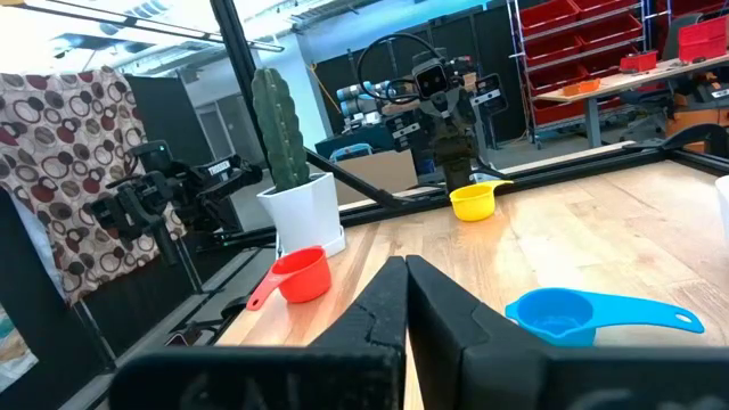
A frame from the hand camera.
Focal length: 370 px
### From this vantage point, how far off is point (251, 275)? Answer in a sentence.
From the look of it, point (251, 275) is 10.5 feet from the camera.

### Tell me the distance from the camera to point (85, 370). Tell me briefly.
Point (85, 370) is at a depth of 7.0 feet.

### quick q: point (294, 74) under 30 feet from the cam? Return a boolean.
true

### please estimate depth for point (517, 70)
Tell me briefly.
Point (517, 70) is at a depth of 14.6 feet.

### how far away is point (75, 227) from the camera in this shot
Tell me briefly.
The range from the camera to point (75, 227) is 7.4 feet.

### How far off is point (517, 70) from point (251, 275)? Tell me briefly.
The distance of point (251, 275) from point (517, 70) is about 12.6 feet.

